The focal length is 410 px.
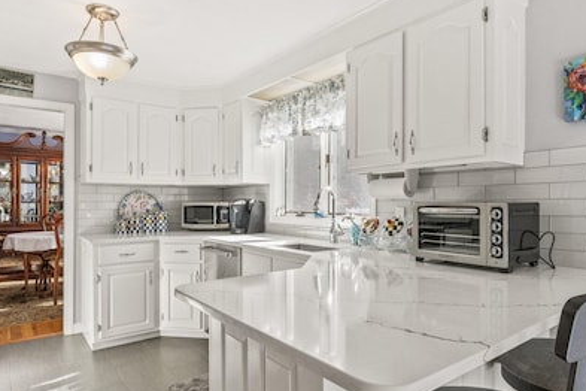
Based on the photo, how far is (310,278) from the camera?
155 cm

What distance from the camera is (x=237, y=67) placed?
3528mm

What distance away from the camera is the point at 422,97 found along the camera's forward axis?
6.71ft

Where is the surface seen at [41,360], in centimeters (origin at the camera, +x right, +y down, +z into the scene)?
(-188, 124, 315)

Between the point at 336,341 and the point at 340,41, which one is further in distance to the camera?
the point at 340,41

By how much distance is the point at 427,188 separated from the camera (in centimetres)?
243

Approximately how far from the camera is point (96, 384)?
272cm

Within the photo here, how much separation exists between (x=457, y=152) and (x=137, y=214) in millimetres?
3224

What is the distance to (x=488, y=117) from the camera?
1.80 m

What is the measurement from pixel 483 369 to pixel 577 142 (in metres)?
1.11

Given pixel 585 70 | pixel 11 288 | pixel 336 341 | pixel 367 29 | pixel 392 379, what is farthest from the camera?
pixel 11 288

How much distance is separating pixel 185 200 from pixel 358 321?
3694 millimetres

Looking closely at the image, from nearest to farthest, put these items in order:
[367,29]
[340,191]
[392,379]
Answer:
[392,379] → [367,29] → [340,191]

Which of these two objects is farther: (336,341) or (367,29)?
(367,29)

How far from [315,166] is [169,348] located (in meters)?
1.91

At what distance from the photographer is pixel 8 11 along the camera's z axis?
2532mm

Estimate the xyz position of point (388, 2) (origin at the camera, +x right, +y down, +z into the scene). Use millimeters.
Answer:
(527, -1057, 2277)

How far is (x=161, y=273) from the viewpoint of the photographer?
3.60 m

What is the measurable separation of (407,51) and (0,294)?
5685 mm

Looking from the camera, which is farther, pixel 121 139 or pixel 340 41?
pixel 121 139

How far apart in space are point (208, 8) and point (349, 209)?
1.66 m

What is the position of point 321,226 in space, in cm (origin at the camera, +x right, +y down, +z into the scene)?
(23, 25, 331)

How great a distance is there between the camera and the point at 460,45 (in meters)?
1.90
